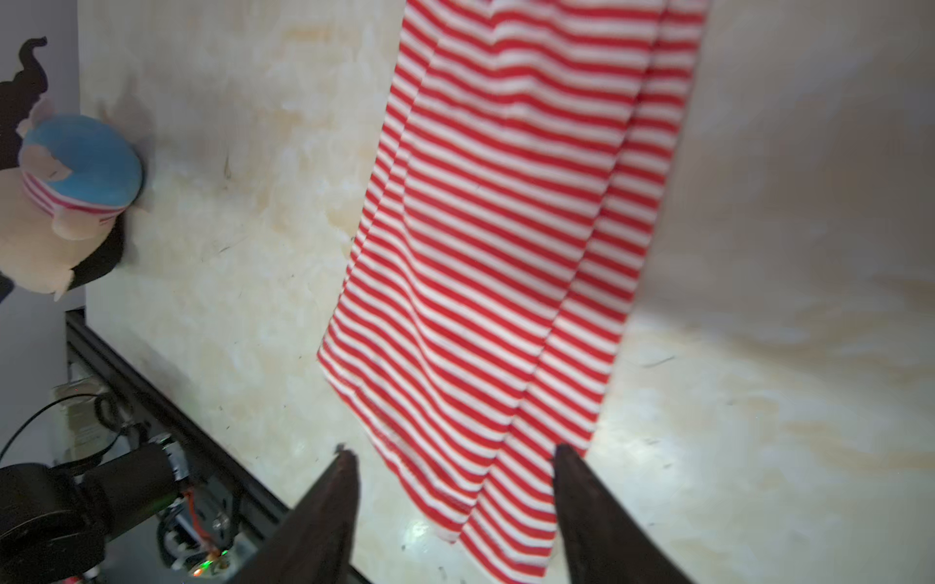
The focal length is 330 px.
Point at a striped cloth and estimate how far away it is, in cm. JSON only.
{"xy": [540, 94], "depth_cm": 16.0}
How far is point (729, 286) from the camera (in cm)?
13.7
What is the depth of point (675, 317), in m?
0.146
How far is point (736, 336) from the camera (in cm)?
13.7
